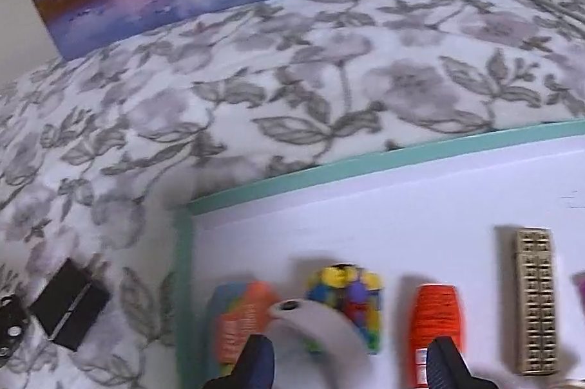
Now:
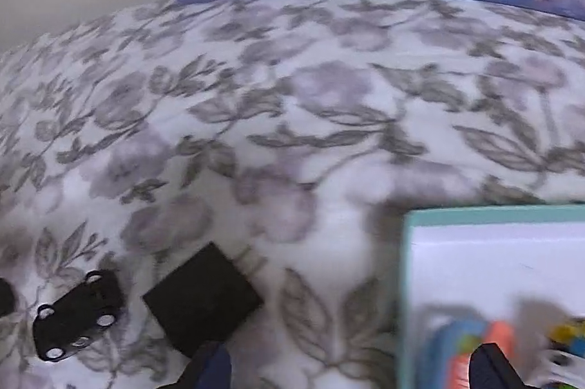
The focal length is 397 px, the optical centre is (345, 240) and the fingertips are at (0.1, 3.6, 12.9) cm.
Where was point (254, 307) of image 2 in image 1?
[104, 302]
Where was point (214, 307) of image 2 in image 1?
[74, 308]
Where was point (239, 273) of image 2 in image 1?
[89, 278]
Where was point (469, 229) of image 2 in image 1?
[242, 207]
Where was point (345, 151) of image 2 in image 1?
[164, 165]
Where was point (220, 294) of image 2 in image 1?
[77, 296]
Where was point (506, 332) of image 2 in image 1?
[264, 290]
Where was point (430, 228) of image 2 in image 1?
[206, 214]
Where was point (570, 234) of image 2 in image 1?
[346, 191]
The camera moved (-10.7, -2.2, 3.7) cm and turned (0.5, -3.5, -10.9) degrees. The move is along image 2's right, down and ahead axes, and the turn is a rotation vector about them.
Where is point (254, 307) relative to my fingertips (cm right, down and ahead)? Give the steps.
In image 1: (104, 302)
Lens distortion: too large to triangulate
Depth by eye ≈ 20.0 cm
Right of the camera ≈ -4.7 cm
Down from the camera ≈ 3.5 cm
Offset = (right, down, depth) - fingertips = (-4.7, 3.5, 20.0) - (0.1, 3.6, 12.9) = (-4.8, -0.1, 7.1) cm
If I closed now, would that point be between the fingertips? no
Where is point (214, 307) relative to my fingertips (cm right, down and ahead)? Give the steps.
In image 1: (74, 308)
Lens distortion: too large to triangulate
Depth by eye ≈ 18.1 cm
Right of the camera ≈ -6.3 cm
Down from the camera ≈ 3.2 cm
Offset = (right, down, depth) - fingertips = (-6.3, 3.2, 18.1) - (0.1, 3.6, 12.9) = (-6.4, -0.4, 5.2) cm
If I closed now, would that point be between the fingertips? no
